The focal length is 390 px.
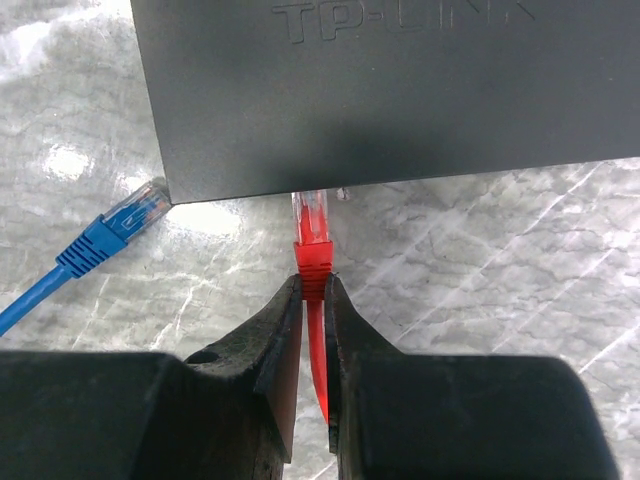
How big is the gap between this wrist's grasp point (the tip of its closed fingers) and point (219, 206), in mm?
48

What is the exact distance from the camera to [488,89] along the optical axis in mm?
125

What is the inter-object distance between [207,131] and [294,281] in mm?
56

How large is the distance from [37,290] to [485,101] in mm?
170

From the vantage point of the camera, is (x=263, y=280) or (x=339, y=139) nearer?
(x=339, y=139)

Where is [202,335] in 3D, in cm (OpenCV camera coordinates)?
(-5.3, 4.2, 16.8)

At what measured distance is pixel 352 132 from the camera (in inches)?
4.92

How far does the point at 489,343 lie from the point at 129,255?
6.21 inches

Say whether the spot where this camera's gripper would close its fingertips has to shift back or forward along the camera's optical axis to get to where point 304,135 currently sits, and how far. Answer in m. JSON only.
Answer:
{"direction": "back", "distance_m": 0.027}

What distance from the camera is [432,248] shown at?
0.530 ft

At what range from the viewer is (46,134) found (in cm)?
14.3

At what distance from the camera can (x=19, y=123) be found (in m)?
0.142

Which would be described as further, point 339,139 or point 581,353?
point 581,353

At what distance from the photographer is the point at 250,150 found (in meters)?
0.120

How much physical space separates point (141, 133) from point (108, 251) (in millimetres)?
45

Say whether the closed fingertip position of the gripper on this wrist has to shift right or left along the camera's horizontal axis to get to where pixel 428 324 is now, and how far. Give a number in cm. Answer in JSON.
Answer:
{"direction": "right", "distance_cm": 4.9}

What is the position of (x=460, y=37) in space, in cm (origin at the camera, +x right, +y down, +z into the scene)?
(4.1, -6.1, 11.9)

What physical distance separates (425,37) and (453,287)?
0.098 meters

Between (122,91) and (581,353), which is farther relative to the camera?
(581,353)

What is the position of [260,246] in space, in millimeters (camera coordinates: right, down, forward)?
(-27, 3, 158)

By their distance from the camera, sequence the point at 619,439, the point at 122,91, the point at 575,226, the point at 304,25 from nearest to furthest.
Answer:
the point at 304,25 → the point at 122,91 → the point at 575,226 → the point at 619,439

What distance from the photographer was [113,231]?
0.464ft

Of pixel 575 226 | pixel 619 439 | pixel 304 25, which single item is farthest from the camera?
pixel 619 439

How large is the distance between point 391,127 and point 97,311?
0.139 m

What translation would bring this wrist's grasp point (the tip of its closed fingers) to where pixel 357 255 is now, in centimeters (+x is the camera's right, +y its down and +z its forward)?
(1.8, -1.1, 1.2)

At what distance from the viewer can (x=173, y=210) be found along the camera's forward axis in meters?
0.153

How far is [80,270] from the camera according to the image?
0.142 m
